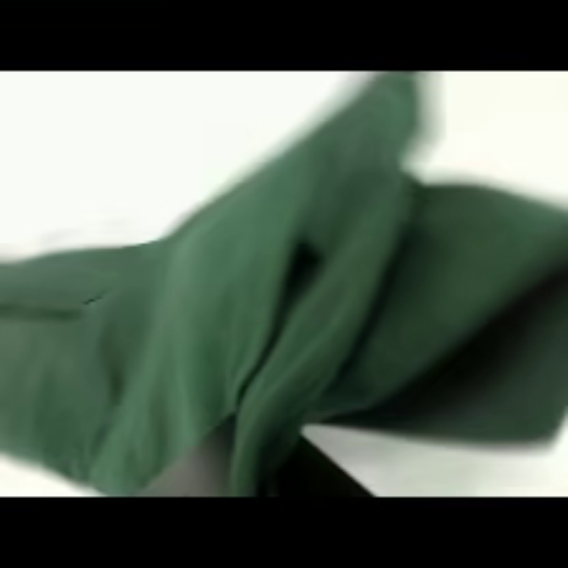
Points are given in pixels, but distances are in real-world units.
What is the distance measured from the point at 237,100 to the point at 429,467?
17.4cm

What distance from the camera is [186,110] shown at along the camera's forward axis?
278 mm

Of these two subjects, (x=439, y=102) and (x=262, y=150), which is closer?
(x=439, y=102)

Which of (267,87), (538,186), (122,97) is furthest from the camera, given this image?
(122,97)

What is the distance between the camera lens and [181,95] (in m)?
0.28

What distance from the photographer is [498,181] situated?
0.635 feet

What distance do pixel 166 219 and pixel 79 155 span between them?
0.266ft

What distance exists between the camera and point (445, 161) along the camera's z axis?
204mm

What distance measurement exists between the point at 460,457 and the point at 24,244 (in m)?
0.30

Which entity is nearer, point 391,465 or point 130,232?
point 391,465

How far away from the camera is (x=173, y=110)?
11.15 inches

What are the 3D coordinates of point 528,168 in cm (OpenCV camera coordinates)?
(9.0, -4.8, 18.7)

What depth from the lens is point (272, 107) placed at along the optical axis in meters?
0.25

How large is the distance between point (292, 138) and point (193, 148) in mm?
57

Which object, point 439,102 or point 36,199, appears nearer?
point 439,102

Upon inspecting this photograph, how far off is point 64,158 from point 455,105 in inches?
9.23

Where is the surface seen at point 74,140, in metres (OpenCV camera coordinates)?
(-0.100, -0.103, 0.339)

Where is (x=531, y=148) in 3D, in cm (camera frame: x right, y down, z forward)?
(9.0, -5.4, 18.6)

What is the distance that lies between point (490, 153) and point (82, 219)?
0.760 feet

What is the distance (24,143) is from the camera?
1.221 ft

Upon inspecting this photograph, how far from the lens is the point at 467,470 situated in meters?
0.21

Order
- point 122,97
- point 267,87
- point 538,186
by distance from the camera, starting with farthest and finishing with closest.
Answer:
point 122,97, point 267,87, point 538,186

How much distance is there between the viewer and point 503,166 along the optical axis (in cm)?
19.2
